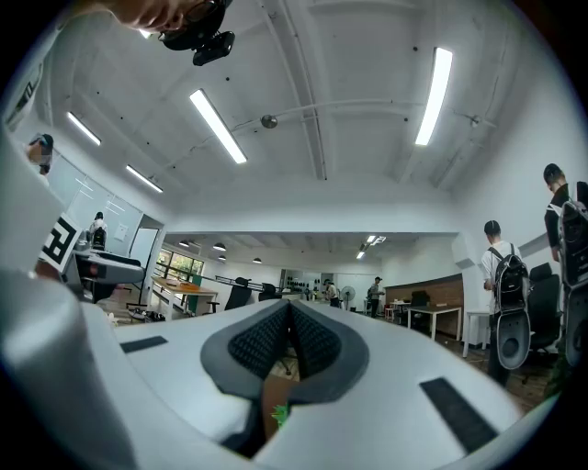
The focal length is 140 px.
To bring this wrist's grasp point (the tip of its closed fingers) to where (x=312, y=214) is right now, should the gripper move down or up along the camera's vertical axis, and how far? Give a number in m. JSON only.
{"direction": "up", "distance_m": 0.405}

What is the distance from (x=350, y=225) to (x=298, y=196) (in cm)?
125.4

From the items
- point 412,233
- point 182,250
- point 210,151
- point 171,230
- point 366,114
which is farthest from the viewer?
point 182,250

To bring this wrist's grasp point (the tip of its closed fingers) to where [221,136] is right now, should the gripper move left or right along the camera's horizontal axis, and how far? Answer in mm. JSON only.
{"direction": "left", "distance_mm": 946}

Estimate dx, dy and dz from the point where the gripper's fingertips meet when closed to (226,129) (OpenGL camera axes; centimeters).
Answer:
(-84.4, 139.1, -136.3)

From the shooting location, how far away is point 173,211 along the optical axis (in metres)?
4.36

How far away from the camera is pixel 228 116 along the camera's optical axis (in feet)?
6.39

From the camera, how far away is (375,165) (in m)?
2.41

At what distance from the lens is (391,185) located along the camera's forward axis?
2399mm

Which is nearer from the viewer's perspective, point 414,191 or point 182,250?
point 414,191

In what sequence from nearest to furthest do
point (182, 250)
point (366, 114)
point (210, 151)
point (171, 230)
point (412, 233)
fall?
point (366, 114) < point (412, 233) < point (210, 151) < point (171, 230) < point (182, 250)

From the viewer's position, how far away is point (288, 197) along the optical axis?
118.46 inches

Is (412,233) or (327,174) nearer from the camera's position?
(412,233)

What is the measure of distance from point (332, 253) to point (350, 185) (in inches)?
141.71

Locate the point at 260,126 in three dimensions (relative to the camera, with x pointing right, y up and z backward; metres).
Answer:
(-0.573, 1.949, -2.150)

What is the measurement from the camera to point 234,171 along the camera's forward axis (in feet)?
11.08

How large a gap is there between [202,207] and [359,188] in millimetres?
4374

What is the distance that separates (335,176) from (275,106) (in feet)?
6.02

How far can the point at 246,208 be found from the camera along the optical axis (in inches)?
128.47

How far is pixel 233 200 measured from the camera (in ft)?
11.52

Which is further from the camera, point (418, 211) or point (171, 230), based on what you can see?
point (171, 230)

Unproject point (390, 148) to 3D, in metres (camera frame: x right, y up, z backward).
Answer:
(1.766, 1.514, -1.961)

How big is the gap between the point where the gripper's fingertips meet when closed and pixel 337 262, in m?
5.87

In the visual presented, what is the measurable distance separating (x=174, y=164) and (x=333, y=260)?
6600 millimetres

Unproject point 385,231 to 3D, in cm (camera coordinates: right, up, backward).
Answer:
(162.6, 0.8, -214.3)

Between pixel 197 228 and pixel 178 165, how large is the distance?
1.97m

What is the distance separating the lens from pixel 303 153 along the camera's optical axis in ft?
8.53
